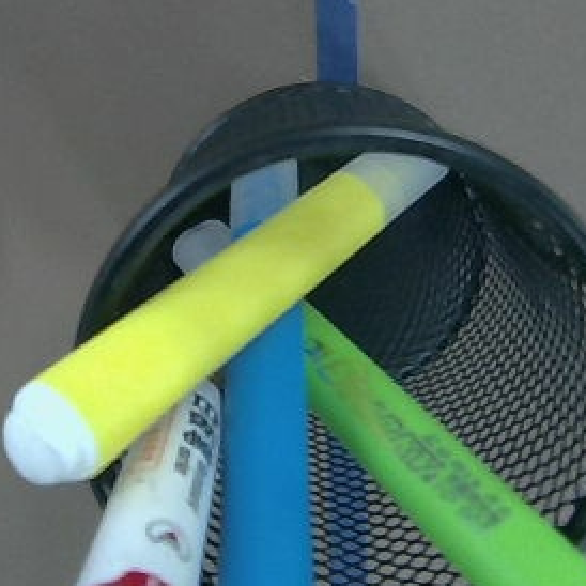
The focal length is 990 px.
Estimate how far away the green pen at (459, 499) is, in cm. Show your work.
Physical size ≈ 1.5 cm
Endpoints: (424, 532), (490, 471)
Size in pixels = √((490 − 424)² + (532 − 471)²) = 90 px
Distance = focal length × physical size ÷ size in pixels = 990 × 1.5 ÷ 90 = 16.5 cm
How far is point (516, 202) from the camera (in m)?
0.15
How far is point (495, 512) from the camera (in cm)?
15.5
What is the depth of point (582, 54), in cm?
23.4
